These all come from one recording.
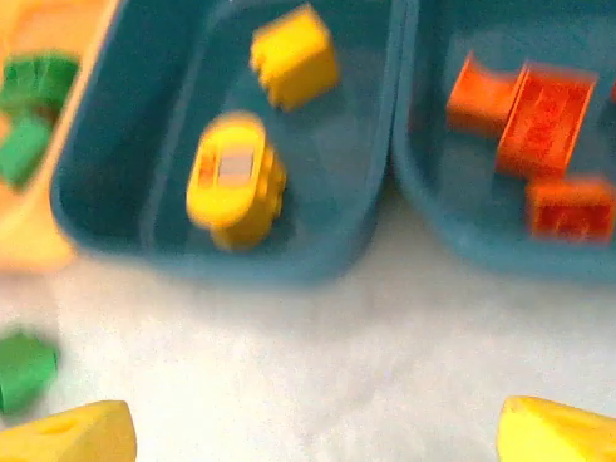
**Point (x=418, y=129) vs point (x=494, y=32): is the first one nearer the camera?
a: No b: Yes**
b

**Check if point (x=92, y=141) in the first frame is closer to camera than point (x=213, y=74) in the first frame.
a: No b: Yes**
b

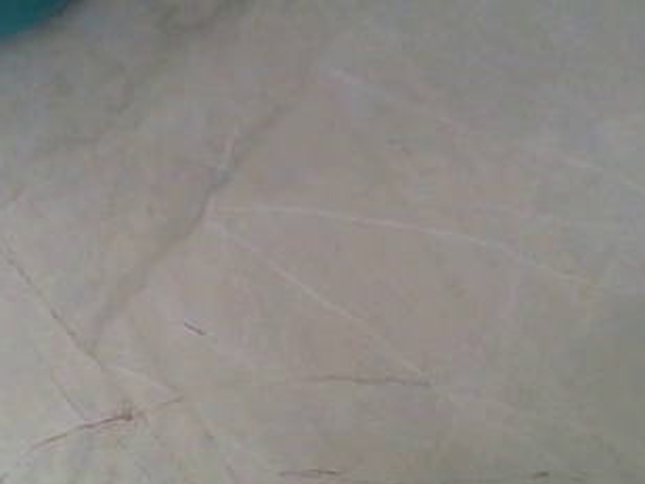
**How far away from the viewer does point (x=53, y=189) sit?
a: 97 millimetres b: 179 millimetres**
b

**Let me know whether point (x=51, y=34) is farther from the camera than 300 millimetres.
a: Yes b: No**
b

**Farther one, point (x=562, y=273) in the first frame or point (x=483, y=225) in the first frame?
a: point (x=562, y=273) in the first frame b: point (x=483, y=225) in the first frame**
b

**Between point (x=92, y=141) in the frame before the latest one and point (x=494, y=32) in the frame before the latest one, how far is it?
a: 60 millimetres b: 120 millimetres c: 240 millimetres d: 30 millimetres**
c

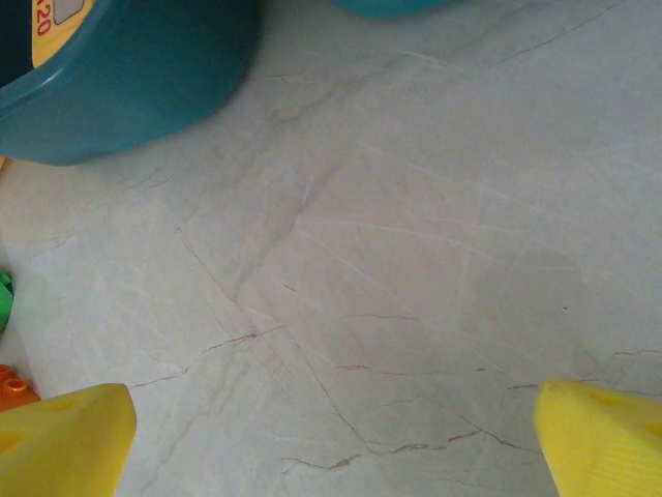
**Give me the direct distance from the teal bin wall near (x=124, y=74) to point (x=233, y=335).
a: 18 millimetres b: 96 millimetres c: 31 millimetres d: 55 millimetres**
b

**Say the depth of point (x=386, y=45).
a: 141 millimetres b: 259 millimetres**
a

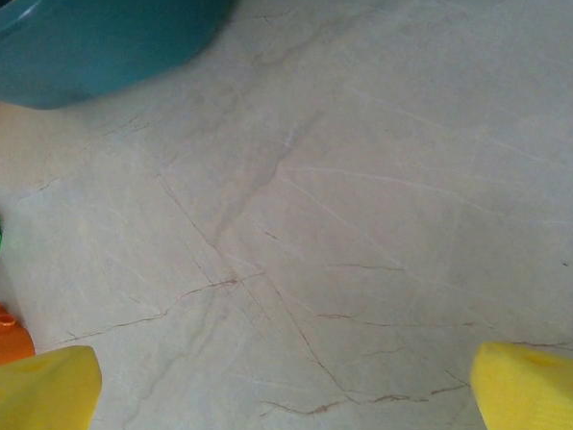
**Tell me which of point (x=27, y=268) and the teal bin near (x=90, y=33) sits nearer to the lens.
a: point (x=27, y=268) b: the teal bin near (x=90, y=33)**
b

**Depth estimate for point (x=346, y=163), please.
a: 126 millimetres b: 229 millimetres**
a

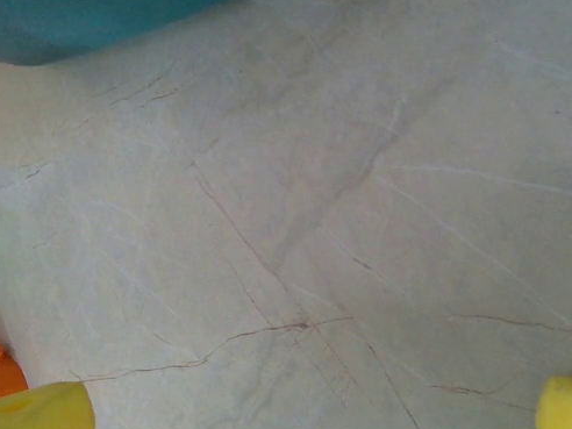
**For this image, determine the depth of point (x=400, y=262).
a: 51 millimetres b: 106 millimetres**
b

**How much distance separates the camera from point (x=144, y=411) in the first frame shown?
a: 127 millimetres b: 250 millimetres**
b

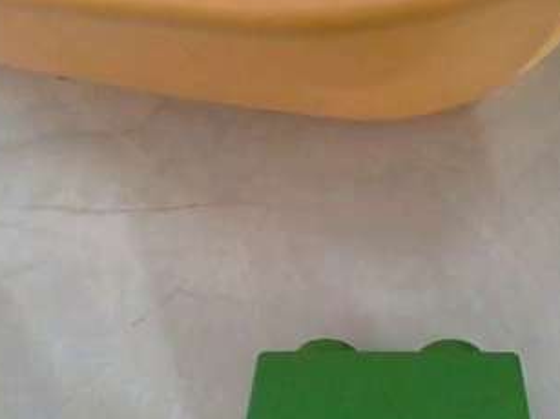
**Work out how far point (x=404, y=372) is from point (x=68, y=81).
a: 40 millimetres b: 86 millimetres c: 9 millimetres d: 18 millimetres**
b

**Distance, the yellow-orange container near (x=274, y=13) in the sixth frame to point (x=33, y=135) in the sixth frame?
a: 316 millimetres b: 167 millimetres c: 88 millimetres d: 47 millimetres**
c

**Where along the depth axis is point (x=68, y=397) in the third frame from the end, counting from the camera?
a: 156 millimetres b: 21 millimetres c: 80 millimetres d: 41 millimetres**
c

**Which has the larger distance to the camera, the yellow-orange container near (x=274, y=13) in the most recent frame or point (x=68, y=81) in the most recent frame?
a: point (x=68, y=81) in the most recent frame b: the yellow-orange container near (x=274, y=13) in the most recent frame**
a

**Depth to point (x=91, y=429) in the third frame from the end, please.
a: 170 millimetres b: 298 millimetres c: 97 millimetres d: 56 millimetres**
a

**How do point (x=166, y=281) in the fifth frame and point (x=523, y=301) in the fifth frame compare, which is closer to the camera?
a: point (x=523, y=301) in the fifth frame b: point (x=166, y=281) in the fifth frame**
a

